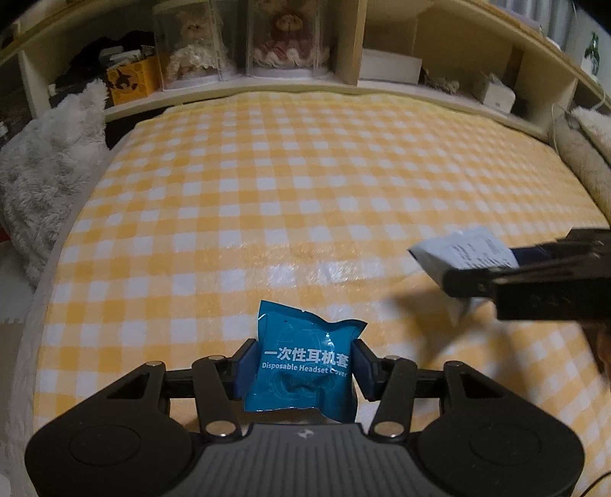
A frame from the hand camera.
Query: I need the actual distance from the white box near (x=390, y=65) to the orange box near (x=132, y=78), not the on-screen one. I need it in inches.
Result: 22.4
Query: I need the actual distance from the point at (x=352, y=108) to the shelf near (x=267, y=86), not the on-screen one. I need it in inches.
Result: 6.6
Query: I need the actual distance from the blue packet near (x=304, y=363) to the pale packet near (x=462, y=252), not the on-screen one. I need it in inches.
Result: 5.4
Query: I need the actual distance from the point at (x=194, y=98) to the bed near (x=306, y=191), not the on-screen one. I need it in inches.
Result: 14.3
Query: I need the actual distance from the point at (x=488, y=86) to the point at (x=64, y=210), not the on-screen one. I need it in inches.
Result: 40.3
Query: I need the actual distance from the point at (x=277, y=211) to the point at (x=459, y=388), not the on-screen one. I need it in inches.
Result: 9.0
